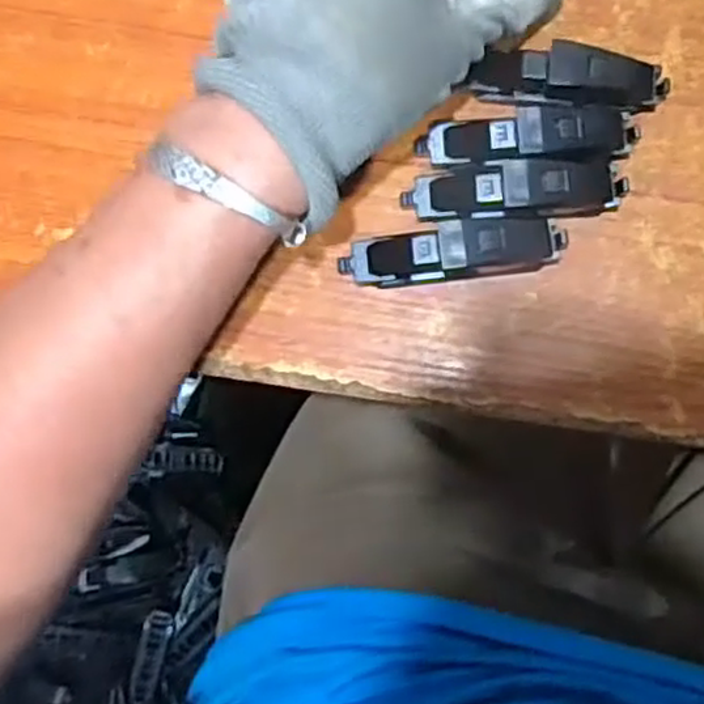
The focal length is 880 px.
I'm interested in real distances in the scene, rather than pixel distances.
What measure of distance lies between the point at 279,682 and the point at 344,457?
0.099 metres

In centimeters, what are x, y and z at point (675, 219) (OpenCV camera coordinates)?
(12.2, -5.0, 31.5)

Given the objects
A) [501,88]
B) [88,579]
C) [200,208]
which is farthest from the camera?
[88,579]

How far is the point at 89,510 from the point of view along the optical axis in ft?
0.964

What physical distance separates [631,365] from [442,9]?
5.70 inches

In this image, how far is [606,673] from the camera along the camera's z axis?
1.277 feet

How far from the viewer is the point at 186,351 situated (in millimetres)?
292

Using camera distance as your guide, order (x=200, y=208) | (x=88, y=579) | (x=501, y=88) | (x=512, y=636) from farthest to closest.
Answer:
(x=88, y=579) > (x=512, y=636) > (x=501, y=88) > (x=200, y=208)

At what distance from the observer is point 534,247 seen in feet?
1.015

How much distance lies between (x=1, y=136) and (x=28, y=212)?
33 millimetres

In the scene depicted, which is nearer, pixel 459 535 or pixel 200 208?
pixel 200 208

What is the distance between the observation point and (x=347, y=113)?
27.1cm

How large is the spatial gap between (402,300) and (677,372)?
10.5 cm

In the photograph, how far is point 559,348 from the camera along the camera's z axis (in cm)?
32.0

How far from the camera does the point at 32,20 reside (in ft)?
1.172

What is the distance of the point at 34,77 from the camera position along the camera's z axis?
0.355 m

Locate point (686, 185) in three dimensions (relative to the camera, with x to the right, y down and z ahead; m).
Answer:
(0.127, -0.063, 0.314)

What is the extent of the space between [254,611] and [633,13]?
33.0 cm

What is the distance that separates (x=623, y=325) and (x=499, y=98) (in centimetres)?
9.8

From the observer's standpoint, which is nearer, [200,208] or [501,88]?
[200,208]

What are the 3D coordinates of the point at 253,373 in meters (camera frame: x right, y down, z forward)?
(-0.035, 0.006, 0.336)

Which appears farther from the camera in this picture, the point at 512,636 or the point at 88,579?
the point at 88,579

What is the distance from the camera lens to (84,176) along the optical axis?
0.350 m
